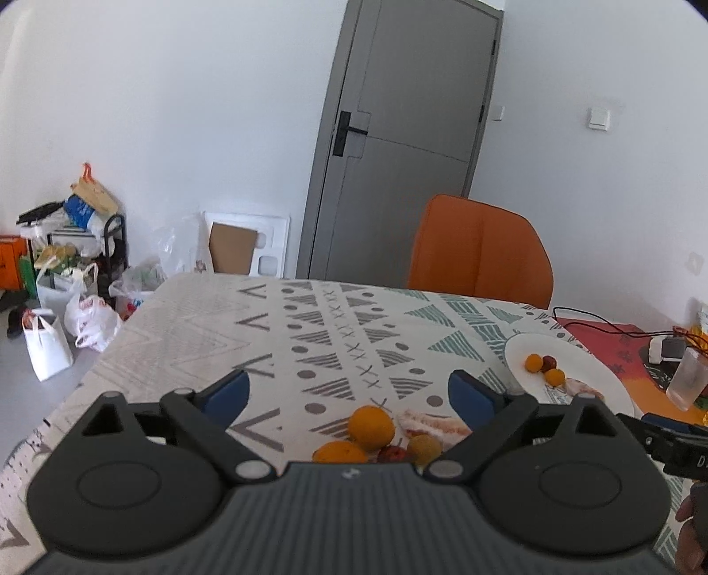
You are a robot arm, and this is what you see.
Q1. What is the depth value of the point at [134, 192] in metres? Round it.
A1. Roughly 1.4 meters.

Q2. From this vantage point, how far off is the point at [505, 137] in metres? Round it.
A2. Roughly 1.4 meters.

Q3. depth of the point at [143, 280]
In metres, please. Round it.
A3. Roughly 1.4 meters.

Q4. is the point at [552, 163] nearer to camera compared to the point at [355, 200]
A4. Yes.

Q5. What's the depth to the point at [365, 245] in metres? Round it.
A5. Roughly 1.8 meters.

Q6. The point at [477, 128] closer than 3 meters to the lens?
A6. Yes.

